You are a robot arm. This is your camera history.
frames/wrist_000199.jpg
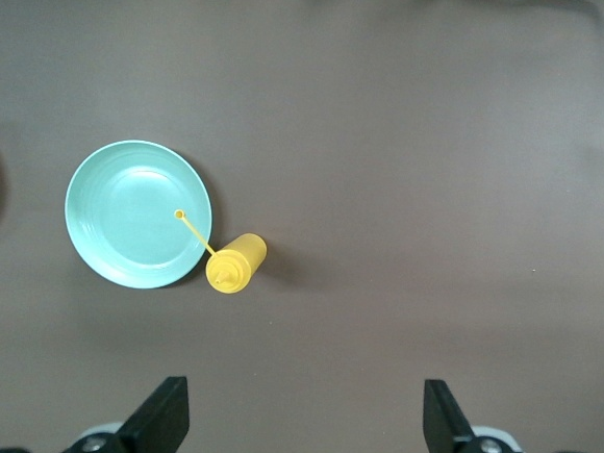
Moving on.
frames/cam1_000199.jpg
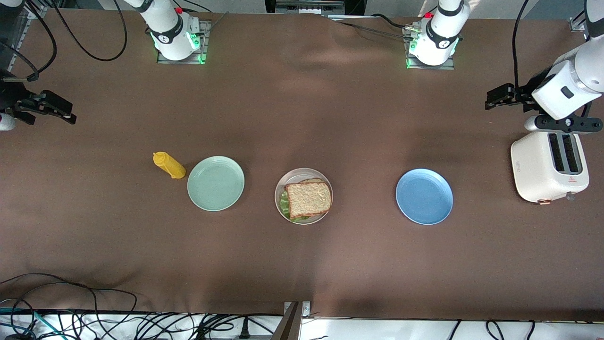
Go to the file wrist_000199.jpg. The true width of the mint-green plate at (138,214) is 7.8 in.
